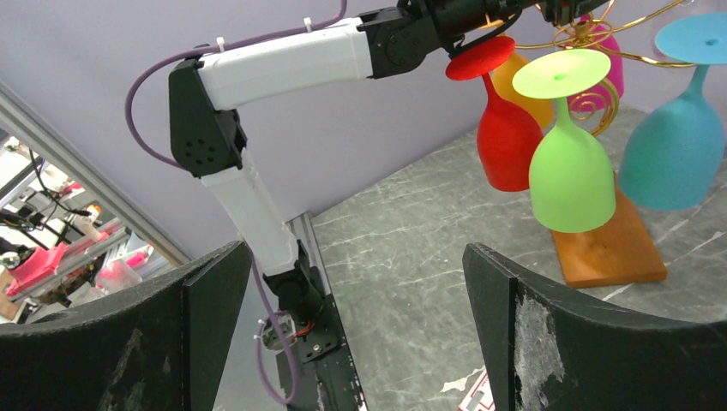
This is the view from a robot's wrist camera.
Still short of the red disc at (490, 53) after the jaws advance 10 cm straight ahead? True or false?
True.

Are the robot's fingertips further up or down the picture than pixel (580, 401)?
Up.

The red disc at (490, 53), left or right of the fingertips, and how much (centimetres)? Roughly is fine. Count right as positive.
13

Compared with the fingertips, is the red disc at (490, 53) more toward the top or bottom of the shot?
Top.

